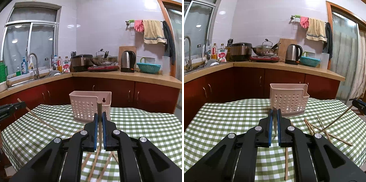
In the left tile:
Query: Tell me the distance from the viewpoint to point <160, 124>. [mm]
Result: 296 mm.
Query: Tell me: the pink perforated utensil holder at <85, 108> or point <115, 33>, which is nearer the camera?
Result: The pink perforated utensil holder at <85, 108>.
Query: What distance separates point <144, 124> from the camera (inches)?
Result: 13.1 in.
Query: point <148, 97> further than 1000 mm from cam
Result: No.
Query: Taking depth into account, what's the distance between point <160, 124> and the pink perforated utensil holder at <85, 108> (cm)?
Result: 38.8 cm.
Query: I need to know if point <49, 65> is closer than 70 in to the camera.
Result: Yes.
